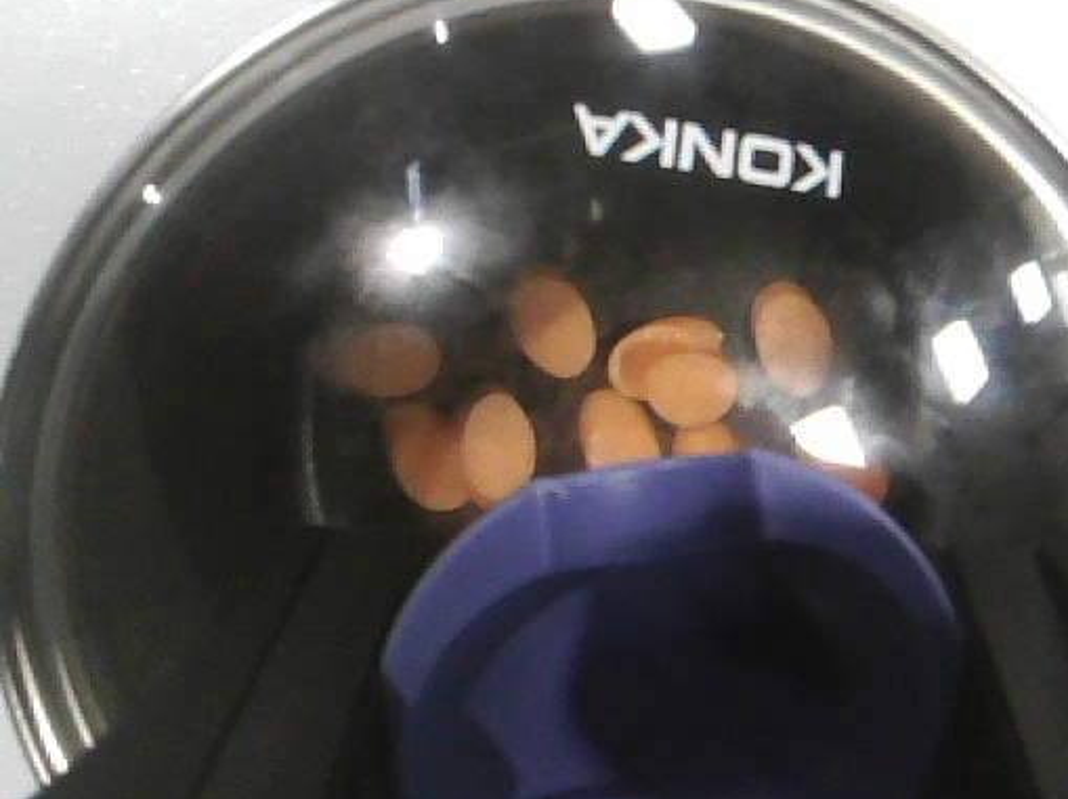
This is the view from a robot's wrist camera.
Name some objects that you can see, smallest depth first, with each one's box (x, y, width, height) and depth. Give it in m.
- orange bean: [325, 323, 116, 75], 0.220 m
- orange bean: [797, 451, 93, 52], 0.221 m
- orange bean: [508, 273, 88, 104], 0.221 m
- orange bean: [608, 315, 116, 86], 0.224 m
- orange bean: [646, 352, 93, 76], 0.225 m
- orange bean: [462, 392, 75, 113], 0.226 m
- orange bean: [382, 403, 86, 109], 0.226 m
- orange bean: [751, 281, 82, 115], 0.227 m
- orange bean: [579, 388, 82, 80], 0.227 m
- orange bean: [671, 422, 70, 33], 0.229 m

